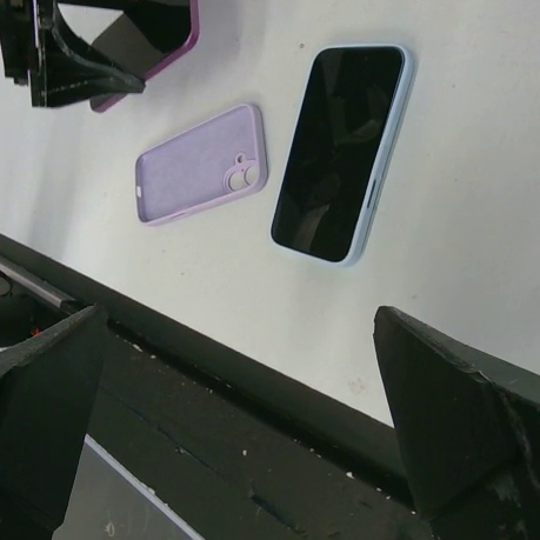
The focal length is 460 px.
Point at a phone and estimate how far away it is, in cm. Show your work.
Position in the image: (358, 86)
Edge pixels: (312, 257), (369, 44)
Apparent size = sqrt((369 - 312)**2 + (257 - 44)**2) = 220 px
Physical size ~ 14.7 cm
Distance from the camera = focal length * physical size / apparent size = 460 * 14.7 / 220 = 30.7 cm
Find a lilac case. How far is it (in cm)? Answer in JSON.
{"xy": [211, 166], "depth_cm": 40.2}
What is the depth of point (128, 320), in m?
0.48
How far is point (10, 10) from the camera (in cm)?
27.8
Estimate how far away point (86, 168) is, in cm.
53.0
